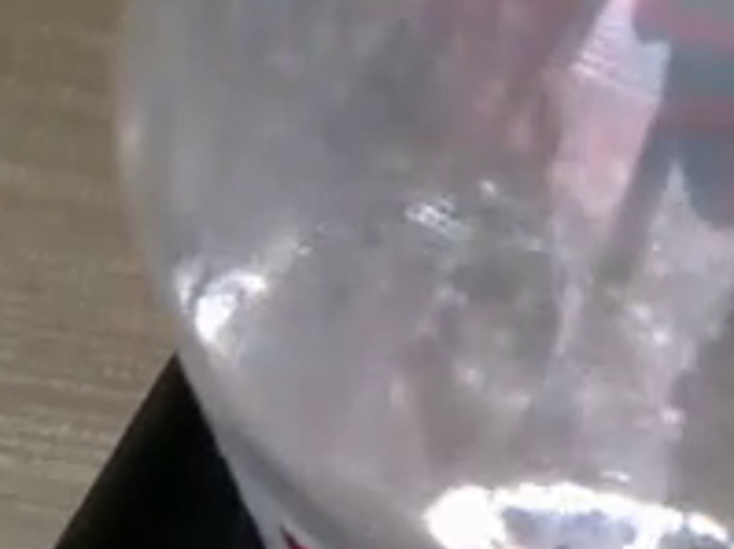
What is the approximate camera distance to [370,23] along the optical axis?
231 mm

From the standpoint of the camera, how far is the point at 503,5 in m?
0.232

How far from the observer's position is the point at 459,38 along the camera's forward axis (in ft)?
0.750

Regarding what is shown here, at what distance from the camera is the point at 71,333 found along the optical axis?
0.215 meters

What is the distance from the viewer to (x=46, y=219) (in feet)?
0.734

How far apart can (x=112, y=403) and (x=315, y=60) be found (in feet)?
0.237

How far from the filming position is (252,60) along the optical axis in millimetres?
231

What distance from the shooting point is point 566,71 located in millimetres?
223

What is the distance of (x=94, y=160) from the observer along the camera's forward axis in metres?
0.229

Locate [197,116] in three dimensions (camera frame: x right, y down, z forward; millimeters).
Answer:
(-31, -30, 231)

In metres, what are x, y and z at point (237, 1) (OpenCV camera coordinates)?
(-0.024, -0.053, 0.238)

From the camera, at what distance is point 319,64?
228 mm

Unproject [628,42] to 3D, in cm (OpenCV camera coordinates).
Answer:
(5.0, -4.5, 22.6)
